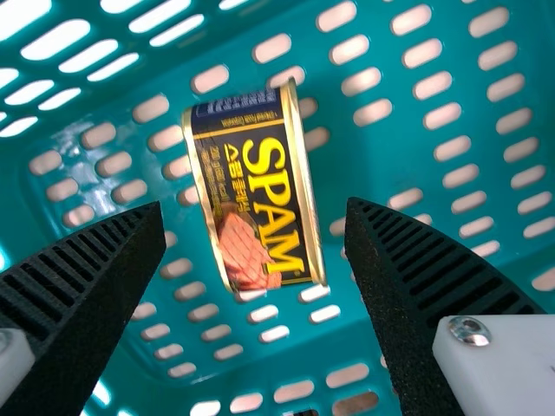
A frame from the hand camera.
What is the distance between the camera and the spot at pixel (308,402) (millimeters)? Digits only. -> 195
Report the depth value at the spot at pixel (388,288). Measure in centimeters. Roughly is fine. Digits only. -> 9
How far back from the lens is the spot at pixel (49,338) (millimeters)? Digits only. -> 71
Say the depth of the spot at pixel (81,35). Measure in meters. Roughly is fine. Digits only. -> 0.13
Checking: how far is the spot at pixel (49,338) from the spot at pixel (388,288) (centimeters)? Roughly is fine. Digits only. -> 8
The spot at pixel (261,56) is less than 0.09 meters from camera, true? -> no
